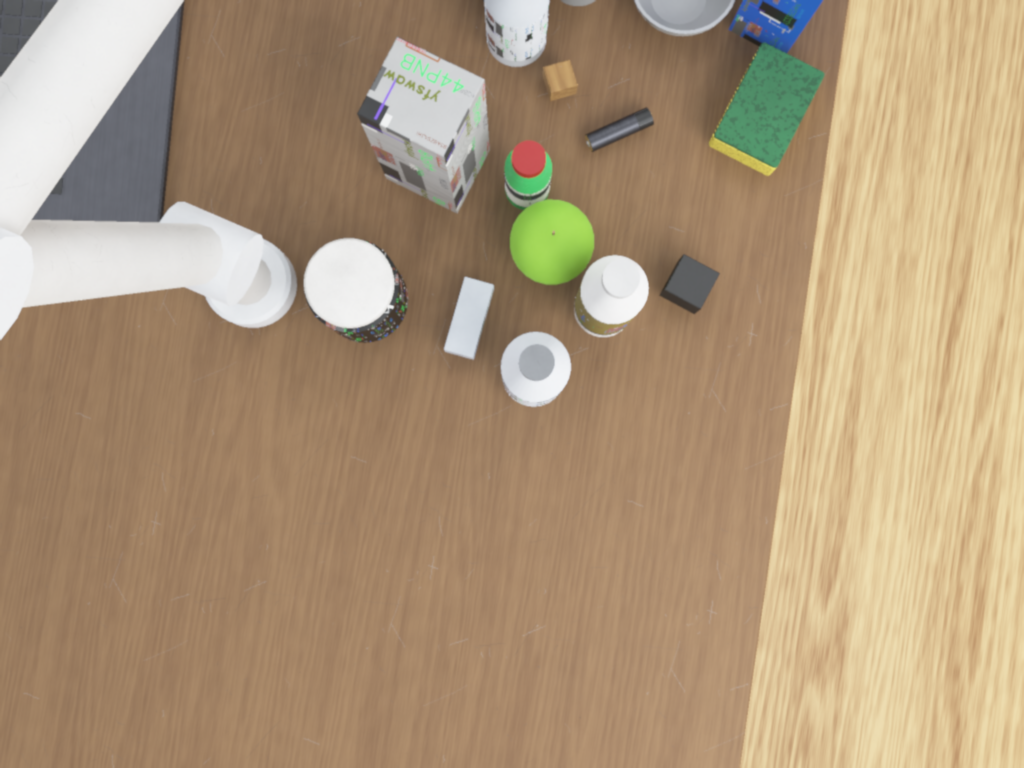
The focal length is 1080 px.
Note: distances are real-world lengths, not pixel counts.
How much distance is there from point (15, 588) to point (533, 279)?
56.8cm

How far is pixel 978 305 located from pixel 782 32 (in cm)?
117.2

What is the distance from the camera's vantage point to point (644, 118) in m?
1.032

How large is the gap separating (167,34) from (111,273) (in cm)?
47.9

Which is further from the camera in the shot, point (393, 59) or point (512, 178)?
point (512, 178)

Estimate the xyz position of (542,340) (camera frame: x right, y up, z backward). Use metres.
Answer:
(0.026, 0.037, -0.922)

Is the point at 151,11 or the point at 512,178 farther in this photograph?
the point at 512,178

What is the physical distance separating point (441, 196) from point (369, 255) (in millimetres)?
111

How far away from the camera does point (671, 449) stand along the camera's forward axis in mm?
1030

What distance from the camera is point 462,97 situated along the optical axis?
0.848m

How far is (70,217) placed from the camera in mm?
1032

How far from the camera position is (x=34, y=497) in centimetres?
102.7

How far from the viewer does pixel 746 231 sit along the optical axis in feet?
3.423

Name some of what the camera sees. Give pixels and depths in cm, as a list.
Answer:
- block (469, 318): 101.5 cm
- box (427, 124): 84.7 cm

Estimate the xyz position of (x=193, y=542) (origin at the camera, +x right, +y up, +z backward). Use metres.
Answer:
(-0.301, -0.150, -1.024)

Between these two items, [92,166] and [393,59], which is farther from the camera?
[92,166]

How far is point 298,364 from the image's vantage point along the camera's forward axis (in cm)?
103.5

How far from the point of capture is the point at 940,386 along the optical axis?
1980 mm
